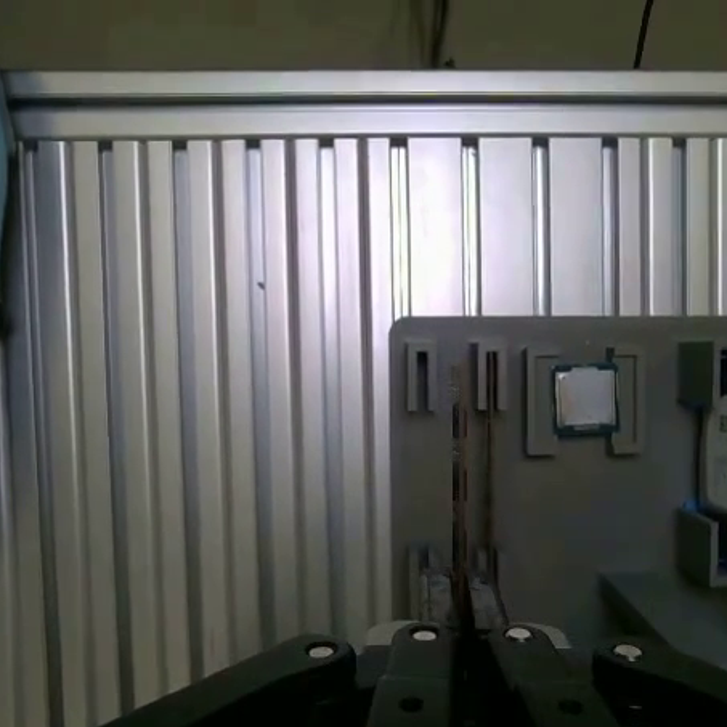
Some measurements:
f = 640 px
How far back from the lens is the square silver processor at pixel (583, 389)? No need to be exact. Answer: Roughly 34 centimeters.
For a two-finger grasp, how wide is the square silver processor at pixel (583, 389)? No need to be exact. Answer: Around 3 centimeters, I'd say.
